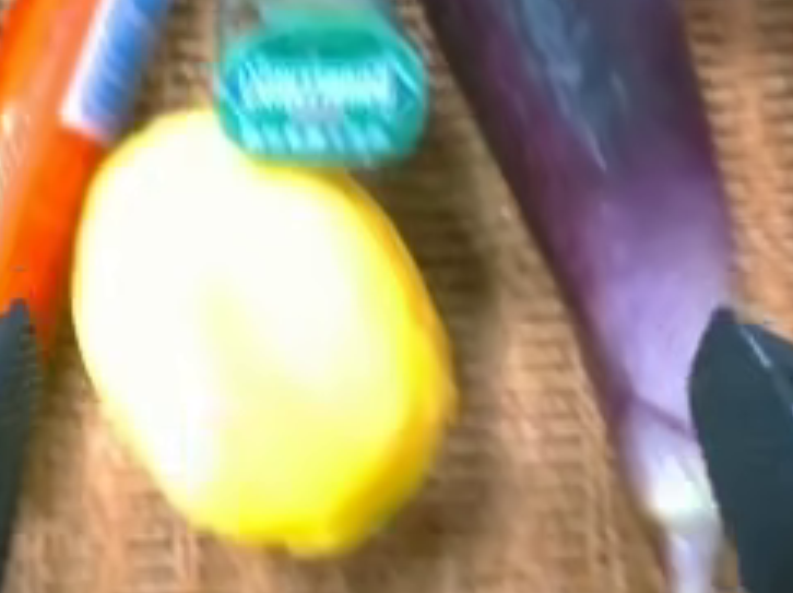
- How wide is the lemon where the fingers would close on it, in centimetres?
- Approx. 7.6 cm.
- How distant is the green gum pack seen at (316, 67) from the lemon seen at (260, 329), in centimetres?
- Approx. 4.3 cm.
